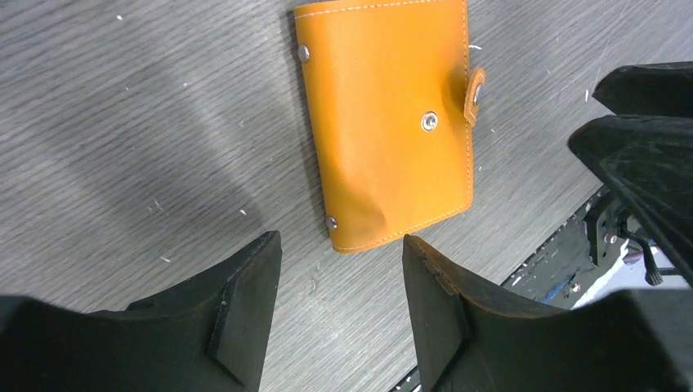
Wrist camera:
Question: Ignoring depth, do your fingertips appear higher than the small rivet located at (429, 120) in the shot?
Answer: no

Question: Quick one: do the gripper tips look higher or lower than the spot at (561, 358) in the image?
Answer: higher

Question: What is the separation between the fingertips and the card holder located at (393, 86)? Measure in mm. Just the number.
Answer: 68

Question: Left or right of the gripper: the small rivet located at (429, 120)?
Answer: right

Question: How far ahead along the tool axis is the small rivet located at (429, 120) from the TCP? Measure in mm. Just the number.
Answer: 47

